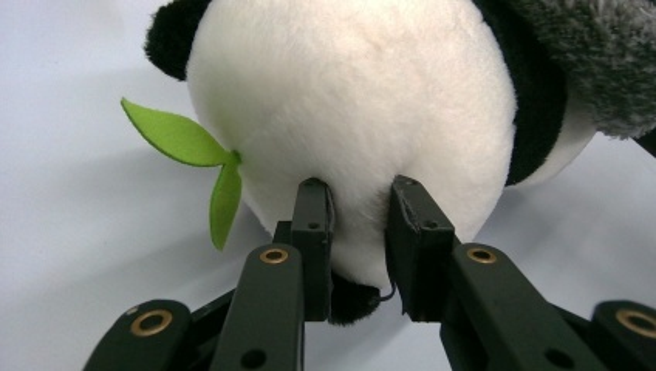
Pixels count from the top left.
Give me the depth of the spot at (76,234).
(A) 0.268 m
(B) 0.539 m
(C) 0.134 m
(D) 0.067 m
C
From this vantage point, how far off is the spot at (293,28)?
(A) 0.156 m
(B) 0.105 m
B
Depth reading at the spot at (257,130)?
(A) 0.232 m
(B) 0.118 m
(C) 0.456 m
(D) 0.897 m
B
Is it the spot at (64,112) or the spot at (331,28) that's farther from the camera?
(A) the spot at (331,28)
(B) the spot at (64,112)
B
